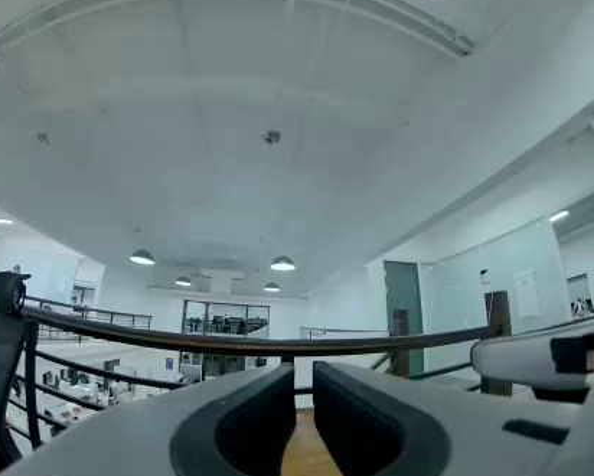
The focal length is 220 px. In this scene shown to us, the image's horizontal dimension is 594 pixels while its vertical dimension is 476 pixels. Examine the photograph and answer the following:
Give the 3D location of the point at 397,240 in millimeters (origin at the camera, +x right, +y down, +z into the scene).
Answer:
(1291, 10, 2654)

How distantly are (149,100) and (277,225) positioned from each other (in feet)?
10.344

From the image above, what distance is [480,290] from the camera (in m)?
2.918

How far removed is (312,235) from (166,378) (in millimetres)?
6137

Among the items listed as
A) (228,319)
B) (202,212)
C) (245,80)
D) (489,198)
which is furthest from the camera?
(228,319)

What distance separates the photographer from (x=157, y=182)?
333.1 centimetres

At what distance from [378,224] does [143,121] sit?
348.3cm

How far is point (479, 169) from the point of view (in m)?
1.561

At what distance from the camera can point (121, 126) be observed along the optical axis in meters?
2.327

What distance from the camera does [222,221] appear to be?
4.431 meters

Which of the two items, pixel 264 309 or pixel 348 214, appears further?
pixel 264 309

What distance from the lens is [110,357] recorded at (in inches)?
177.24

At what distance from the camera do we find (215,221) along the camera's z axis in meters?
4.426

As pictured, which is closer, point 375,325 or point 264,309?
point 375,325

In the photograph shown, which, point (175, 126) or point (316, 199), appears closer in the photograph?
point (175, 126)

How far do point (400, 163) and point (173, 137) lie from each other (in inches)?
119.21

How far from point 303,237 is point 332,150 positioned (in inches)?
96.00

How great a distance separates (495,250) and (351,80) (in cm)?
334.7

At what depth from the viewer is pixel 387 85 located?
206.1 cm

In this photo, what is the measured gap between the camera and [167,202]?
12.446ft

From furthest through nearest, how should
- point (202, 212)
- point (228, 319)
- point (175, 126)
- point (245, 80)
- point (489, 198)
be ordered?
point (228, 319), point (202, 212), point (489, 198), point (175, 126), point (245, 80)

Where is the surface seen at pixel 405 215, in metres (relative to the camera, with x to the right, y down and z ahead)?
(1.325, -0.295, 2.495)

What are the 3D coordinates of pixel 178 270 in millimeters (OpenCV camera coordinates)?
(-3611, 922, 6105)
